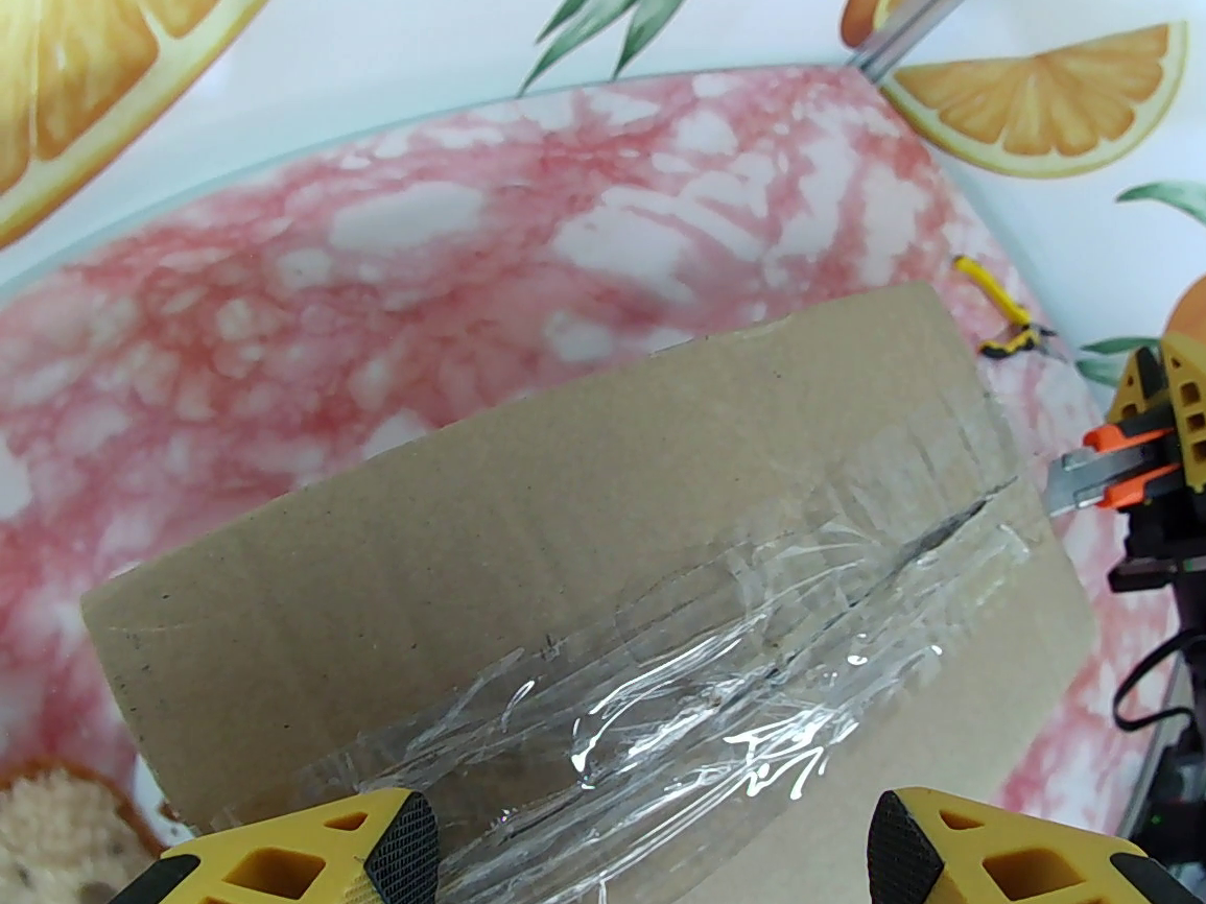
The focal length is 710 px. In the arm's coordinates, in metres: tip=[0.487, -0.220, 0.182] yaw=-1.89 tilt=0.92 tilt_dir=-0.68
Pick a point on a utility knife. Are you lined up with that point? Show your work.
Utility knife: at (1096, 479)
Where the gripper would land if lowered straight down: (568, 797)
Error right in the picture ≈ 0.184 m
Error up in the picture ≈ 0.083 m
Picture right, in the arm's axes = (cos(yaw), sin(yaw)) = (cos(-1.89), sin(-1.89)) = (-0.314, -0.949)
Picture up, in the arm's axes = (-sin(yaw), cos(yaw)) = (0.949, -0.314)
Move = error right · picture right + error up · picture up = 0.184 · (-0.314, -0.949) + 0.083 · (0.949, -0.314) = (0.021, -0.201) m
Target = tip + move = (0.487, -0.220) + (0.021, -0.201) = (0.508, -0.421) m
Distance to move = √(0.021² + (-0.201)²) = 0.202 m
Lined up (within 0.02 m)? 0.202 ≥ 0.02, so no
